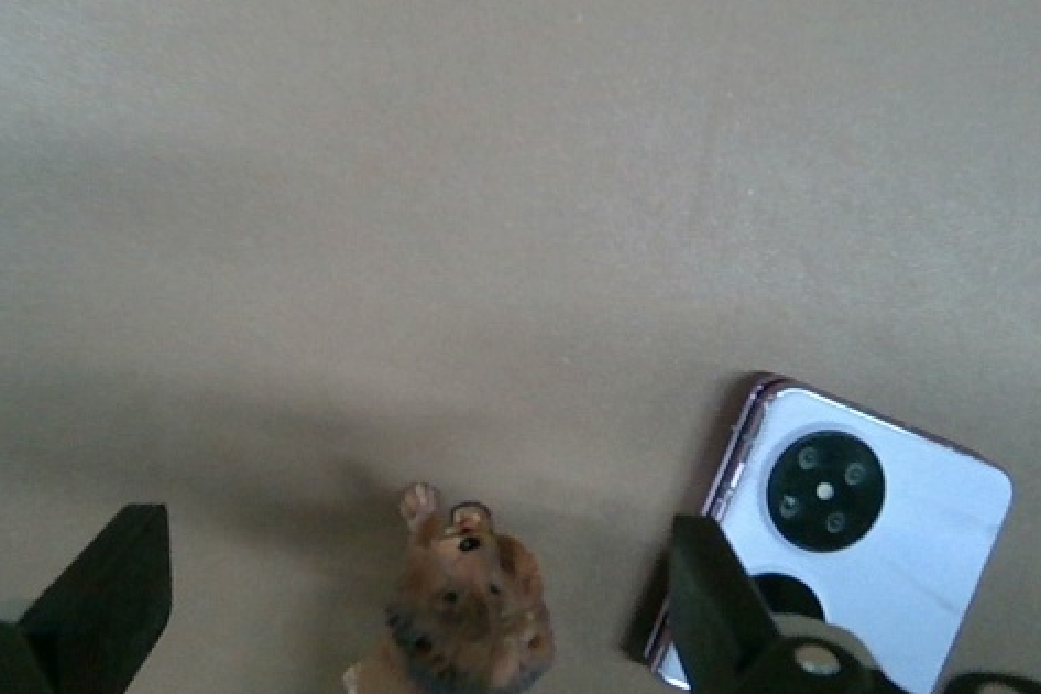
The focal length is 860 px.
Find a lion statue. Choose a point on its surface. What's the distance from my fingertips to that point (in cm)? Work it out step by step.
Where the fingertips would meet: at (422, 563), depth: about 16.4 cm
Lion statue: at (465, 629), depth: about 15.5 cm
Forward = object depth - fingertip depth = 15.5 - 16.4 = -0.9 cm
Right of the fingertips: about 0.8 cm
Down from the fingertips: about 0.8 cm
Total distance = sqrt(forward^2 + right^2 + down^2) = sqrt((-0.9)^2 + 0.8^2 + 0.8^2) = 1.4 cm
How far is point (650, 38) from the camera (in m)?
0.22
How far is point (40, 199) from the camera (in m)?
0.21
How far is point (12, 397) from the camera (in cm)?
21.6
